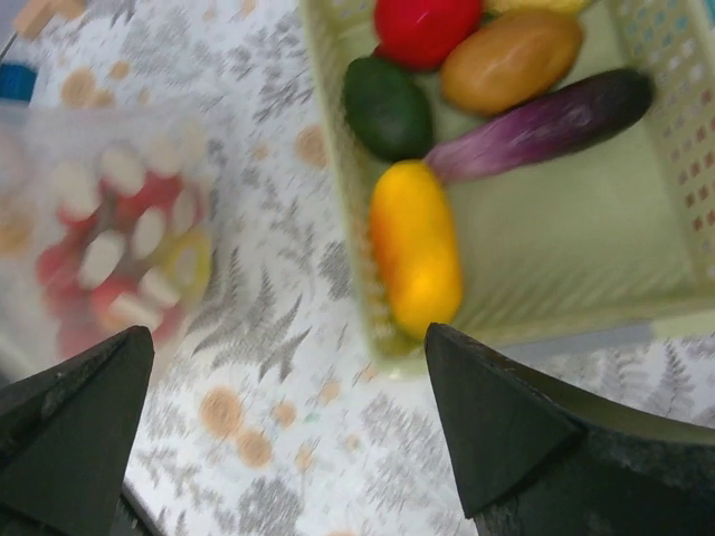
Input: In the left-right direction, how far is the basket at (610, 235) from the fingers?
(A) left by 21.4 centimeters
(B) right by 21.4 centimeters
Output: B
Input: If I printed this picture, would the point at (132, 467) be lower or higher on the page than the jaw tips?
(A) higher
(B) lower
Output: B
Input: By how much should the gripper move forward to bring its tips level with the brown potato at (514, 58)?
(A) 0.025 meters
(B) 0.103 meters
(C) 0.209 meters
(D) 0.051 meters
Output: C
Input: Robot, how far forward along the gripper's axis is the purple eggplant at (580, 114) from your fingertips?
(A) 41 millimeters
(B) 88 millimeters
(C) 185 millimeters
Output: C
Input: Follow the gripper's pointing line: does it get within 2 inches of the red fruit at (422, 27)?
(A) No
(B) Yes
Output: A
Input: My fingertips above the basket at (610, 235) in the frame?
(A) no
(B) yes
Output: A
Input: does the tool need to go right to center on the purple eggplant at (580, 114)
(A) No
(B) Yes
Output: B
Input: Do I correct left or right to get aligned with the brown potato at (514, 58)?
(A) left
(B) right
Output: B
